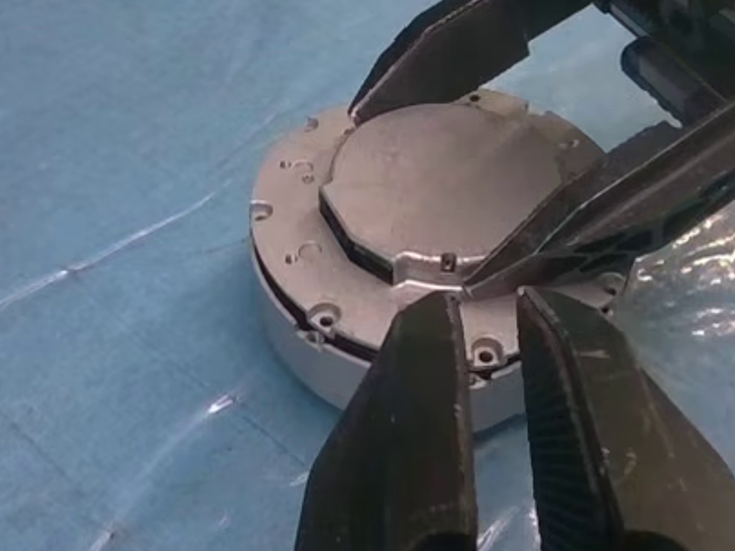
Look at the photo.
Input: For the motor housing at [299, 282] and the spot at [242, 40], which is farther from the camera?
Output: the spot at [242, 40]
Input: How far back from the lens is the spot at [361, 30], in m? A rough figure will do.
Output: ~0.28 meters
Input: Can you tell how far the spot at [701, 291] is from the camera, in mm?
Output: ~200 millimeters
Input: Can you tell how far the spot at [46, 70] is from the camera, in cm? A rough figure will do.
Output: ~25 centimeters
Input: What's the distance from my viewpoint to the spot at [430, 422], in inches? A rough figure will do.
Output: ~3 inches
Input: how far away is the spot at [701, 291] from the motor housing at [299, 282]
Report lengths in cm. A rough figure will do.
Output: ~12 centimeters
